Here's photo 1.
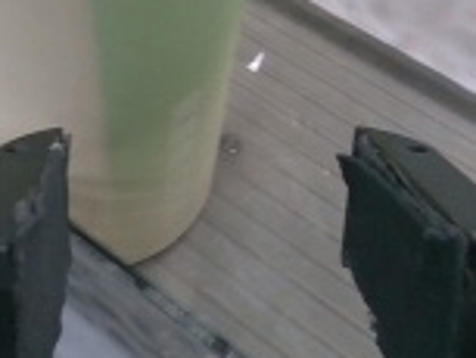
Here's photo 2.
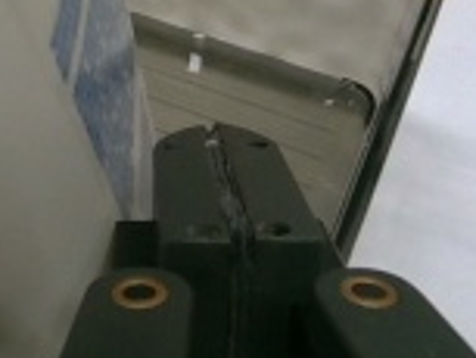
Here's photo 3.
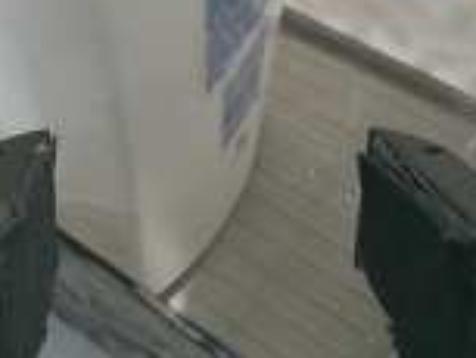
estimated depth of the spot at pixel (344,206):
0.229 m
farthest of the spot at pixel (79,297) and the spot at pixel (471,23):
The spot at pixel (471,23)
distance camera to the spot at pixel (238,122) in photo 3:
0.174 m
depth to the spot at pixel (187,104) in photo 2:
0.211 m
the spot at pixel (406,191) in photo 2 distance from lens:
0.201 m
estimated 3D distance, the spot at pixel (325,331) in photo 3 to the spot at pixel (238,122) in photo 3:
0.073 m
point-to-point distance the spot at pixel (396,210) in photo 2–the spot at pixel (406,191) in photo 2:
0.007 m
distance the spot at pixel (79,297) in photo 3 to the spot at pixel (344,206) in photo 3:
0.100 m
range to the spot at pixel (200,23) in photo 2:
0.219 m
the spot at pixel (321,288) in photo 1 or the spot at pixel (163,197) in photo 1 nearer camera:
The spot at pixel (163,197) in photo 1
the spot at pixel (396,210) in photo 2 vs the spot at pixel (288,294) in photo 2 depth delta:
0.113 m
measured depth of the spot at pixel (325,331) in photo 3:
0.208 m
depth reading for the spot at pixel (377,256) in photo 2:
0.191 m
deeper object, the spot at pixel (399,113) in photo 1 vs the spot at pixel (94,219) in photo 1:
The spot at pixel (399,113) in photo 1
